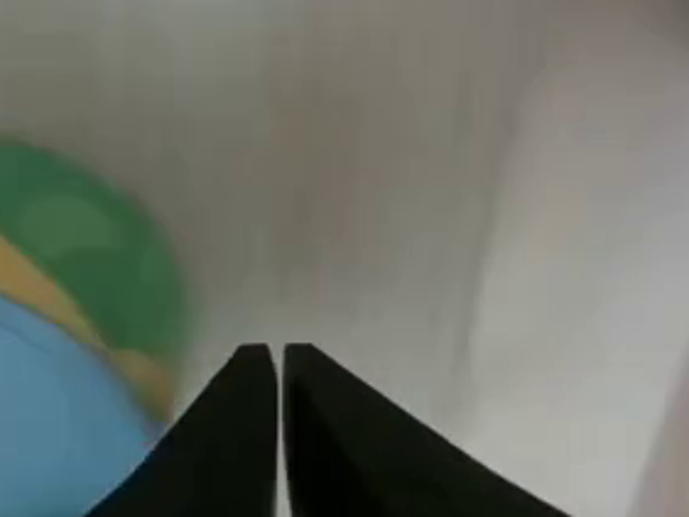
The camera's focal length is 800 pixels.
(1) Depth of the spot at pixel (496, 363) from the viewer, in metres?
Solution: 0.188
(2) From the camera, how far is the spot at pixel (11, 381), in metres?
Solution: 0.103
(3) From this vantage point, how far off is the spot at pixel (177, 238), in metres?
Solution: 0.120
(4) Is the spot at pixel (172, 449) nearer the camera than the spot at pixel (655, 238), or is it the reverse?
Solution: spot at pixel (172, 449)
